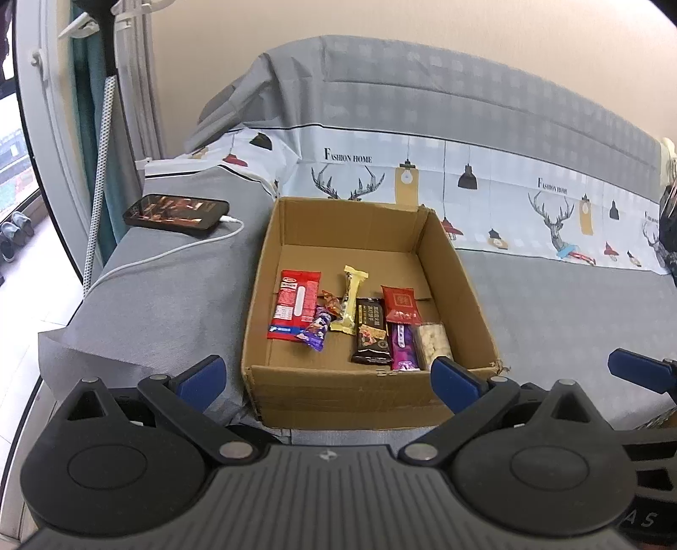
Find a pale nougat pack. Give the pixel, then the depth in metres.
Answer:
[433, 344], 0.408 metres

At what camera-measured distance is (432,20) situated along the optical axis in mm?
624

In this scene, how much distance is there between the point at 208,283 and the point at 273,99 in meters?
0.558

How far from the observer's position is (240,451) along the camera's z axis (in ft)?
0.193

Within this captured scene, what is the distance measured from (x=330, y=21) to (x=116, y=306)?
87.5 centimetres

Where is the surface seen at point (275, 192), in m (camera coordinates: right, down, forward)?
(-0.106, -0.171, 0.576)

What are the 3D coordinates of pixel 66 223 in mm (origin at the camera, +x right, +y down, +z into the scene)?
(-884, -197, 764)

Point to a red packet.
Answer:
(295, 304)

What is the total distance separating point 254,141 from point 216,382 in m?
0.666

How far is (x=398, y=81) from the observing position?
64.7 centimetres

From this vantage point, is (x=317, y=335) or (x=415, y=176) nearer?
(x=317, y=335)

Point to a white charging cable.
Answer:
[166,253]

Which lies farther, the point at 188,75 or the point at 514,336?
the point at 188,75

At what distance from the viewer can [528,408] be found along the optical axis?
7.9 centimetres

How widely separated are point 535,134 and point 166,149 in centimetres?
118.1

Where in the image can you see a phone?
(174, 212)

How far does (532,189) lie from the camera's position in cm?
72.5

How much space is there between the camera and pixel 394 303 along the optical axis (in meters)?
0.461

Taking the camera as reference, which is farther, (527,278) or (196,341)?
(527,278)

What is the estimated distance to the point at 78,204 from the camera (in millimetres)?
778

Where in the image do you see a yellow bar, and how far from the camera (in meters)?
(350, 304), 0.463 meters

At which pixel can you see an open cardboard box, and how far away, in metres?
(460, 274), 0.423 metres

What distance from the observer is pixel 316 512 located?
0.141 feet
